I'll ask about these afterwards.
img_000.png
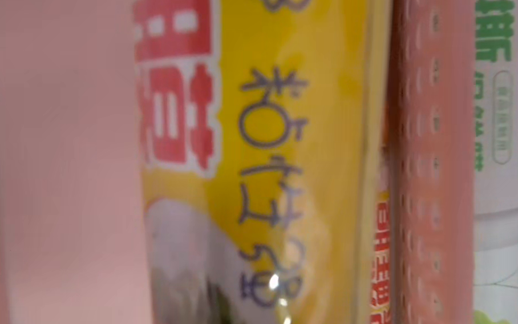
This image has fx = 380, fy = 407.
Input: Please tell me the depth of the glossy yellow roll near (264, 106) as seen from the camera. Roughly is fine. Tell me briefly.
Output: The depth is 57 mm.
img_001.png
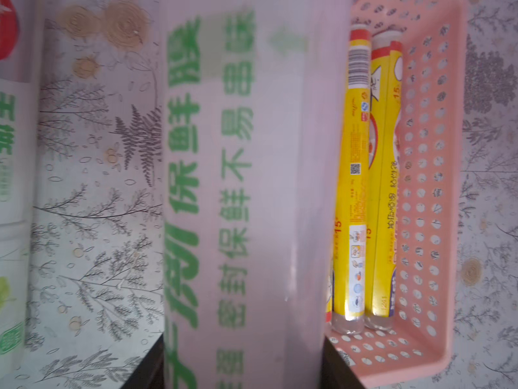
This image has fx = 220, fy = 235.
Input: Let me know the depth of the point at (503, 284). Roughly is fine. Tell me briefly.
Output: About 343 mm from the camera.
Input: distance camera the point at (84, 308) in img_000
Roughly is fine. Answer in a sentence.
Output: The camera is 227 mm from the point at (84, 308) in img_000.
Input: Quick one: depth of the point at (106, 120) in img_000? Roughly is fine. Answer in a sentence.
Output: The camera is 224 mm from the point at (106, 120) in img_000.
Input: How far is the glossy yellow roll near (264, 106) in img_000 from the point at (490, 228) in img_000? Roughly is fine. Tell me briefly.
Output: Best guess: 132 mm.
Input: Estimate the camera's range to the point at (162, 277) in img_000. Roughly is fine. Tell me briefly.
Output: Depth: 62 mm.
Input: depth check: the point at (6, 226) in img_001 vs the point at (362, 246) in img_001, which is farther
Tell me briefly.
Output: The point at (362, 246) in img_001, I'd say.
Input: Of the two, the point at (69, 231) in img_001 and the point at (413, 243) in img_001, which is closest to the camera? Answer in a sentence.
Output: The point at (69, 231) in img_001 is closer to the camera.
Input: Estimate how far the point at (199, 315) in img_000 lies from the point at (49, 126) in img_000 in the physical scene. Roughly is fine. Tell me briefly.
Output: 210 mm or so.
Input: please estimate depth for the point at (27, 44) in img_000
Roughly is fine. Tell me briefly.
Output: Its depth is about 232 mm.
